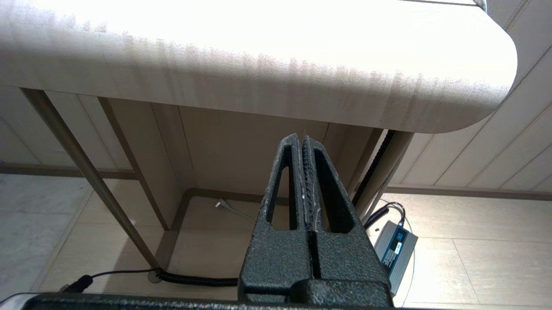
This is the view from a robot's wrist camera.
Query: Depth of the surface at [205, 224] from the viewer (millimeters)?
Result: The surface at [205, 224] sits about 835 millimeters away.
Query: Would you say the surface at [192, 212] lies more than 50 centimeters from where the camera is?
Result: Yes.
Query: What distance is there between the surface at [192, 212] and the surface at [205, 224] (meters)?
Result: About 0.055 meters, straight-line.
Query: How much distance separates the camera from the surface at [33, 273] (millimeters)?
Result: It's about 737 millimeters away.
